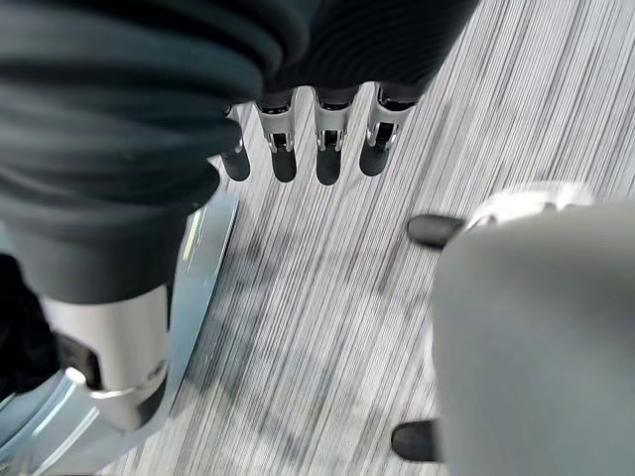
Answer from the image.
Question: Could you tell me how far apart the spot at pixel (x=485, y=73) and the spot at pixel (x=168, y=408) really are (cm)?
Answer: around 84.9 centimetres

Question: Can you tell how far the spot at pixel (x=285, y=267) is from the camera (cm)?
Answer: around 59.7 centimetres

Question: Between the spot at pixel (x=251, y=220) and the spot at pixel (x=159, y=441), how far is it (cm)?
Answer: around 51.4 centimetres

